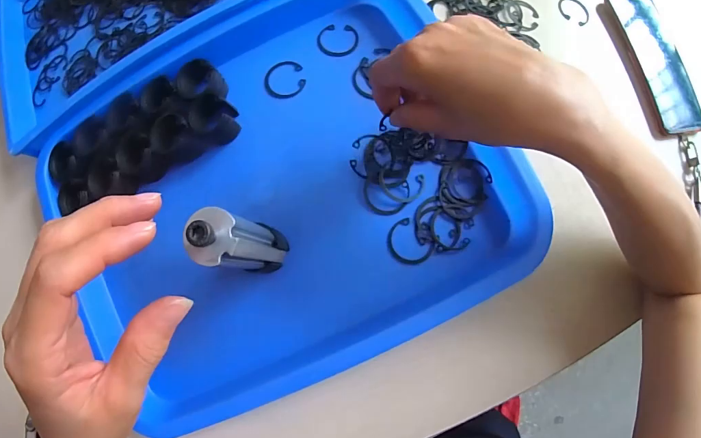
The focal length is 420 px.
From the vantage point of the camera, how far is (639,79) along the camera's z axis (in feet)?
1.098

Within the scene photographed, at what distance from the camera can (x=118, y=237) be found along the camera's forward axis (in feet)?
0.444

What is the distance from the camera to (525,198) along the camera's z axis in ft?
0.988

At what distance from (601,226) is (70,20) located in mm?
587

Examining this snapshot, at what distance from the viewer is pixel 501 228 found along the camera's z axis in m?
0.326

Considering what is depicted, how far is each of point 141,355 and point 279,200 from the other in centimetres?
20.1

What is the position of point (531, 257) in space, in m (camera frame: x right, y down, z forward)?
(0.134, 0.026, 0.290)

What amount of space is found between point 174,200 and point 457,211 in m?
0.234

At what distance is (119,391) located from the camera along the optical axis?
0.475 ft

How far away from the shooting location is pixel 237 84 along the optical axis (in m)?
0.349

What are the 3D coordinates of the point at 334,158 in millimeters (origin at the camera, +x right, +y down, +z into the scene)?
(-12, -48, 335)

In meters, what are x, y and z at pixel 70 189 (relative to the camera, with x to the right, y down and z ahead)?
(-0.241, -0.030, 0.306)

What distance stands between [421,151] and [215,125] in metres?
0.167

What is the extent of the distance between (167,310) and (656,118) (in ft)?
1.462

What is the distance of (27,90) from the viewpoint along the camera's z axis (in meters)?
0.351

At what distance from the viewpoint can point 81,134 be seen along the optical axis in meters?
0.315

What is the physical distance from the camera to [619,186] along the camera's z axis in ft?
0.671
